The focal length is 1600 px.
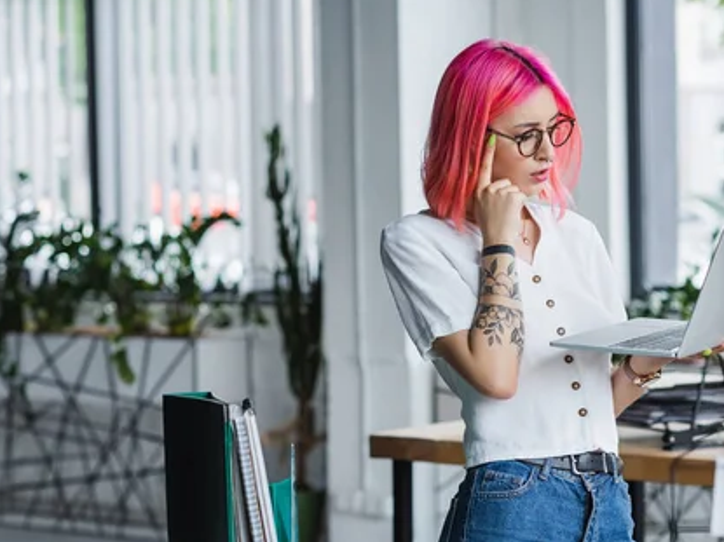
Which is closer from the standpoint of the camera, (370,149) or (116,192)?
(370,149)

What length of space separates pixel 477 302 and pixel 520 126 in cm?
25

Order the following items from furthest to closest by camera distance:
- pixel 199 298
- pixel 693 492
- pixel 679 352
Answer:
pixel 199 298, pixel 693 492, pixel 679 352

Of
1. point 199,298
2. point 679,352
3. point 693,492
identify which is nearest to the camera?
point 679,352

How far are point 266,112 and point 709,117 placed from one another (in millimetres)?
2016

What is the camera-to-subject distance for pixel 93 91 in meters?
7.60

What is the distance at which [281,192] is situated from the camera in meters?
6.26

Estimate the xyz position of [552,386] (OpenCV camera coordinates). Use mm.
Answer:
(250, 151, 2094)

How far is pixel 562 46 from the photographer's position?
5990mm

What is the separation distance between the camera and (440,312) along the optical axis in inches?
81.1

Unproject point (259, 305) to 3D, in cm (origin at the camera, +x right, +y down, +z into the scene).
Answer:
(-43, 15, 676)

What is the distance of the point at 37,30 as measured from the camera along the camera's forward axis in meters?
7.80

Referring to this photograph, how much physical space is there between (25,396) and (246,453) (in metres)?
5.43

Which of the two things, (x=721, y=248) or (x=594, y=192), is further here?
(x=594, y=192)

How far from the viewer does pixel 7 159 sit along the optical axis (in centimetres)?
798

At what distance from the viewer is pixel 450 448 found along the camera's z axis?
11.0 ft

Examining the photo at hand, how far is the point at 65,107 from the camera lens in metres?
7.72

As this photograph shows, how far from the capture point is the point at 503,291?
2.02m

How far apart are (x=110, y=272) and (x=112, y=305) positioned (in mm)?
708

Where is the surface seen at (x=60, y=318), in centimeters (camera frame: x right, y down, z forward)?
(-131, 21, 701)

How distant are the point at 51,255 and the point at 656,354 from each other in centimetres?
495

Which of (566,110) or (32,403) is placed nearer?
(566,110)

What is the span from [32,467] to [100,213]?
1.31 m
